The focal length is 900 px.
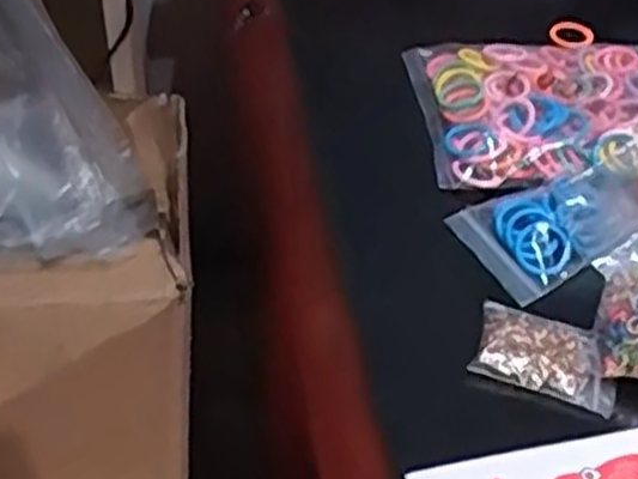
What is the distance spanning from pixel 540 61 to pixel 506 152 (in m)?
0.08

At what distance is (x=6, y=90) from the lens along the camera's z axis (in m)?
0.78

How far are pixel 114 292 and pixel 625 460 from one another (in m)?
0.45

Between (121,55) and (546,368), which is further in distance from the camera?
(121,55)

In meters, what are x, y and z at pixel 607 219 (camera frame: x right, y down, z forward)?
(0.133, -0.009, 0.416)

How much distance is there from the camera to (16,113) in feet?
2.59

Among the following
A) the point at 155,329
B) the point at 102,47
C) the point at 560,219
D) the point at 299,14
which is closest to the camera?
the point at 560,219

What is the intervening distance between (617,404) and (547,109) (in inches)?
6.74

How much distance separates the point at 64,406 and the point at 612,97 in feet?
1.53

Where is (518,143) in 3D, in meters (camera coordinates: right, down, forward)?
(0.100, -0.048, 0.453)

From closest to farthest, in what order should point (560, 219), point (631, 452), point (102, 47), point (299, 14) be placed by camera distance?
point (631, 452) → point (560, 219) → point (299, 14) → point (102, 47)

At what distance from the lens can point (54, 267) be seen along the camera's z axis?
2.336ft

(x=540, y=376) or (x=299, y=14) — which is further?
(x=299, y=14)

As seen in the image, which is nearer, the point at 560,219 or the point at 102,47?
the point at 560,219

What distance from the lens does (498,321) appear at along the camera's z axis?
1.244 ft

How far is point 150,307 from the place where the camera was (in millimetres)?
688

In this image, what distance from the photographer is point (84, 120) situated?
2.462ft

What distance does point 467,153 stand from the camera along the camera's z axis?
17.74 inches

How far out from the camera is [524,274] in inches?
16.07

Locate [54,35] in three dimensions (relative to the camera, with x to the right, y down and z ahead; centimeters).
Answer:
(-21.1, -16.2, 72.4)

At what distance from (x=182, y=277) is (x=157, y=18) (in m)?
0.52

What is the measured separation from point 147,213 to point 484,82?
1.214ft

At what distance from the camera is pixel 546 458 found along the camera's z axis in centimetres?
34.1
